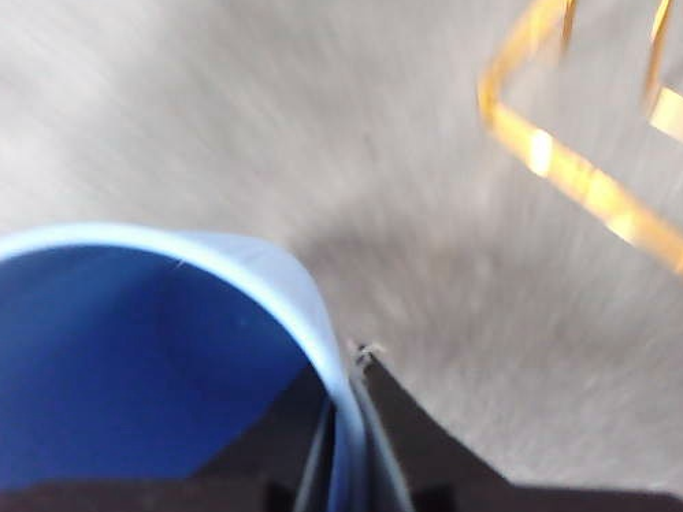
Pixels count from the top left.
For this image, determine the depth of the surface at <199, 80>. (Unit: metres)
approximately 0.279 m
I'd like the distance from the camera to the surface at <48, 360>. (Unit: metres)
approximately 0.154 m
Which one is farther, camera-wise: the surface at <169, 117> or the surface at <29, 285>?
the surface at <169, 117>
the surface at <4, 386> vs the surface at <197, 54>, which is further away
the surface at <197, 54>
